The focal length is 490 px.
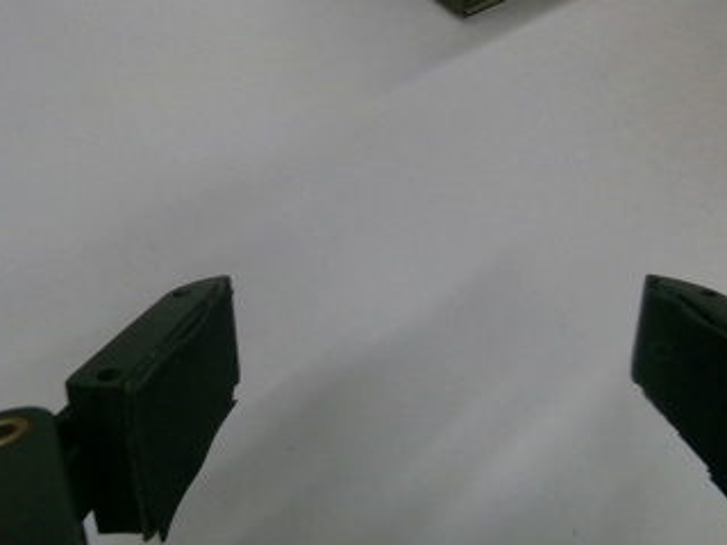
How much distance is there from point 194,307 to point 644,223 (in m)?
0.150

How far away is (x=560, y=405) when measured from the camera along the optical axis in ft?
0.437

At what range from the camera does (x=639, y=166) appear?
177 mm

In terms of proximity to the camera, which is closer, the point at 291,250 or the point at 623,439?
the point at 623,439

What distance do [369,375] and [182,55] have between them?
14.9 centimetres

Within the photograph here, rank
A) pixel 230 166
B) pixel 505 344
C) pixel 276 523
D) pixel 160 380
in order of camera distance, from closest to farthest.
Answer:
pixel 160 380, pixel 276 523, pixel 505 344, pixel 230 166

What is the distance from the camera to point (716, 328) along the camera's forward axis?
71 millimetres

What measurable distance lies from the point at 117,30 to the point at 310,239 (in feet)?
0.425

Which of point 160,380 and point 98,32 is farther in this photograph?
point 98,32

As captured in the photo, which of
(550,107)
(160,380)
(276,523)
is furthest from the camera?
(550,107)

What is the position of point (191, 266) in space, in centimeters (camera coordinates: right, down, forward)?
(-5.2, -0.2, 15.1)

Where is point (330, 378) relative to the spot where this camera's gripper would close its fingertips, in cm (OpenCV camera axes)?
(-2.3, 2.1, 2.2)

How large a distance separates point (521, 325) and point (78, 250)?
0.444 ft

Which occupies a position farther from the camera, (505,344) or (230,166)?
(230,166)

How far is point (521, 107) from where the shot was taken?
190 millimetres

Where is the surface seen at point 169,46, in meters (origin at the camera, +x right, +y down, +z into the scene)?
(-0.077, -0.090, 0.199)

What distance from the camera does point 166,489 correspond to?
0.072m

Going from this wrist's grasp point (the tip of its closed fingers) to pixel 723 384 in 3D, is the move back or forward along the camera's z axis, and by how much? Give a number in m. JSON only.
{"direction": "back", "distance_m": 0.044}

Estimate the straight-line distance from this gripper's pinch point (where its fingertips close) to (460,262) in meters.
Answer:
0.046

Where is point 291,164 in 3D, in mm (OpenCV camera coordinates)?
(-25, -37, 172)

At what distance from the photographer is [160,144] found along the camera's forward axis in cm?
17.4

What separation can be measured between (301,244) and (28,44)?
14.4cm

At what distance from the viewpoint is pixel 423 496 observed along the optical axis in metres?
0.121

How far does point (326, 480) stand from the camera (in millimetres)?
122

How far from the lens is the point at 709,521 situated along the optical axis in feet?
0.392

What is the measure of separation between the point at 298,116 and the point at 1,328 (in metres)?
0.114

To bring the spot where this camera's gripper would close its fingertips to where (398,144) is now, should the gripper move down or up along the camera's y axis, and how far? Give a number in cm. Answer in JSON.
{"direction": "up", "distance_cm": 5.4}
